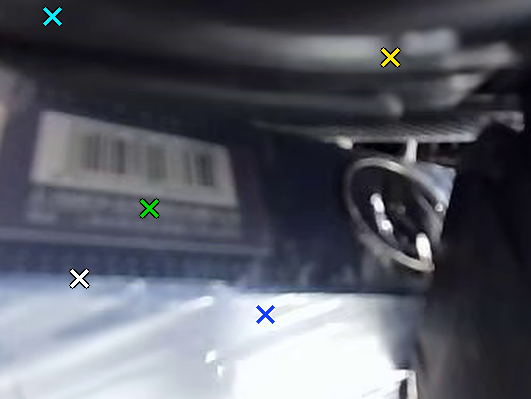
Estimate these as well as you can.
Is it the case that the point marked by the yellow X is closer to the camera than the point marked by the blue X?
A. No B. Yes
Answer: B.
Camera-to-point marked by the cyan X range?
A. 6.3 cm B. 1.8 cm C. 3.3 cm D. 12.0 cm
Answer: A.
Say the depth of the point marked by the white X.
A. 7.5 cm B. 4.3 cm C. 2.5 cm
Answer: A.
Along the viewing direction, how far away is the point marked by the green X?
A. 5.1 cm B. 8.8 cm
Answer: B.
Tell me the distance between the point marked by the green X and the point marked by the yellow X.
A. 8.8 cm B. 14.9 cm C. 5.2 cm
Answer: C.
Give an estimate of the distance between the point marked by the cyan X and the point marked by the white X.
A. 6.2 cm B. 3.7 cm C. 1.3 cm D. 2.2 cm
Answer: B.
